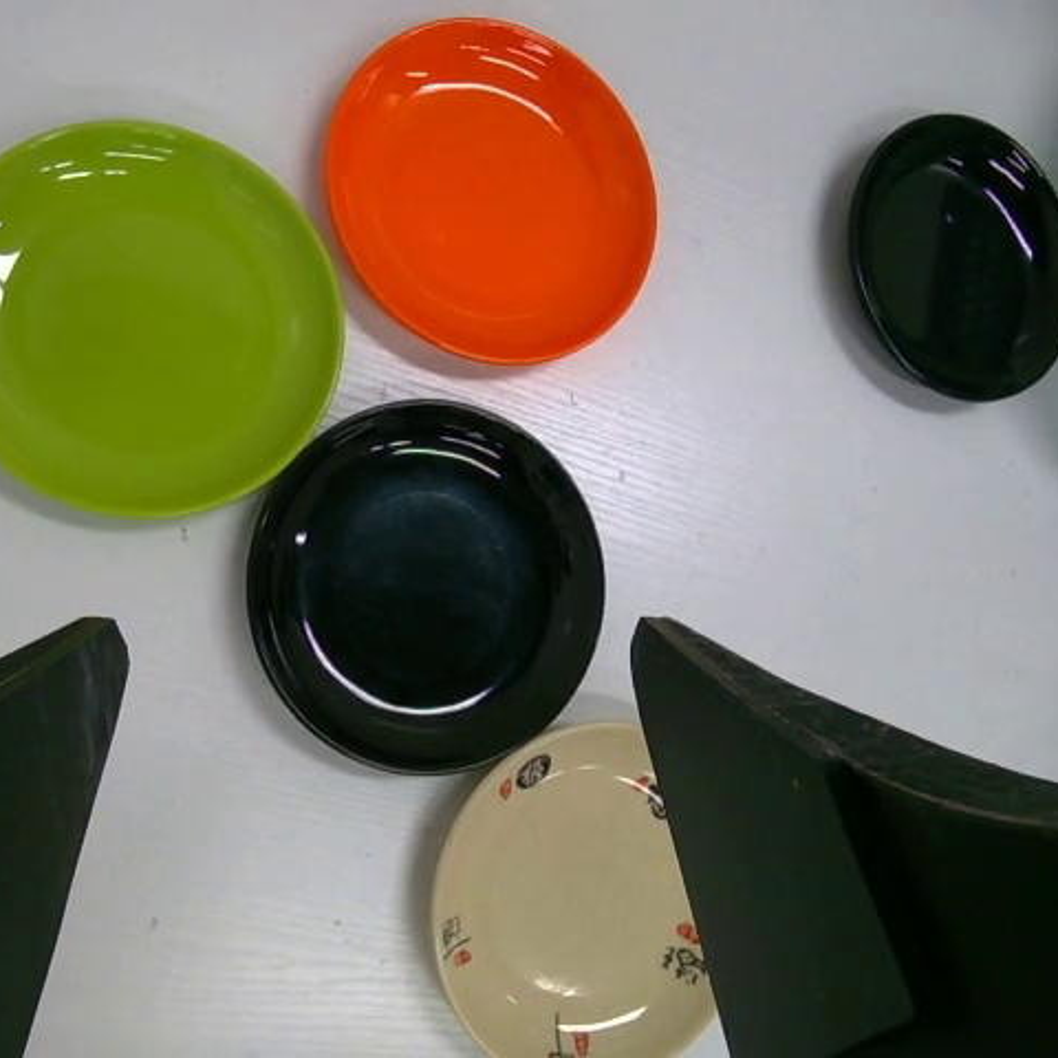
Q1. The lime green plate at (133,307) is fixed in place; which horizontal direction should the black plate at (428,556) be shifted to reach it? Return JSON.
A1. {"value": "left"}

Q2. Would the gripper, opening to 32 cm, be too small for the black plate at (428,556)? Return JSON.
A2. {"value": false}

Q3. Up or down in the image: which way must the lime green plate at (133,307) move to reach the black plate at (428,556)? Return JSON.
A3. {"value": "down"}

